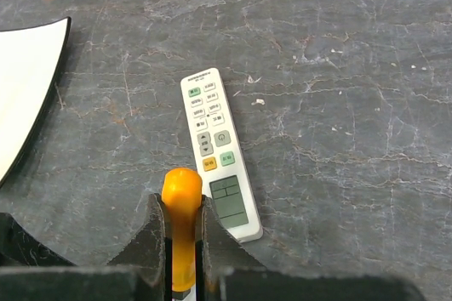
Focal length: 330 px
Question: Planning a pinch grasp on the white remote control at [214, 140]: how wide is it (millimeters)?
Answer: ~36 mm.

